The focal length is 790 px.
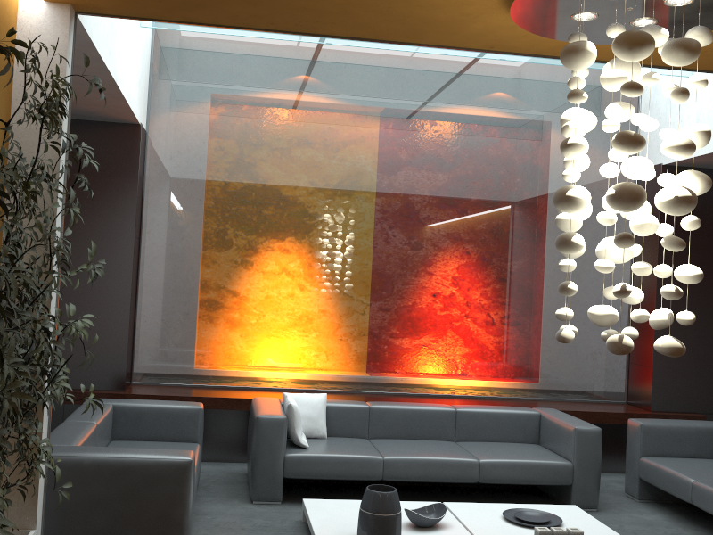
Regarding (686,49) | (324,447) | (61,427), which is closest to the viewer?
(686,49)

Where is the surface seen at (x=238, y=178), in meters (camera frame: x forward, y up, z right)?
(7.62, 0.86, -1.15)

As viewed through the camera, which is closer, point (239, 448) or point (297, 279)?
point (239, 448)

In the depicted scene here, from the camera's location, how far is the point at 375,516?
4684mm

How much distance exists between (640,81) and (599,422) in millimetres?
4674

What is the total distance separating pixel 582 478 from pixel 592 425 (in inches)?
16.4

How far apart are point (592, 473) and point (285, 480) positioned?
247 centimetres

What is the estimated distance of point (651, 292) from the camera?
7899 mm

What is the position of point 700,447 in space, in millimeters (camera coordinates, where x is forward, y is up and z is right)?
(6779, -1504, 2875)

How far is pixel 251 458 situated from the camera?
5.91 meters

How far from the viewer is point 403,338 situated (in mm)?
7877

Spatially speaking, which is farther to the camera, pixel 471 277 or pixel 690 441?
pixel 471 277

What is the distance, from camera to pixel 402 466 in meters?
6.05

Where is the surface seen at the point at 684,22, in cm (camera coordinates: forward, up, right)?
(357, 109, 146)

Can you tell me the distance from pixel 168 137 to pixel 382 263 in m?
2.42

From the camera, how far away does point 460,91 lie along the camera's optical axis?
8.00 m

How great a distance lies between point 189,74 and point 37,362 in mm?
5451

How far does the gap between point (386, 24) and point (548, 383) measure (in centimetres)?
511

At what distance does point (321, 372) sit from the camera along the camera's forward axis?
305 inches

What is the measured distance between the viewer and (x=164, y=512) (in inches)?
171

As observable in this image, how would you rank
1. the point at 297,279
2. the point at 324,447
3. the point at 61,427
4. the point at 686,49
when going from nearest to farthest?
the point at 686,49
the point at 61,427
the point at 324,447
the point at 297,279

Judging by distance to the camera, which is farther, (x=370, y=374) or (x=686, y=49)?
(x=370, y=374)

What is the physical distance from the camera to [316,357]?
25.4 feet
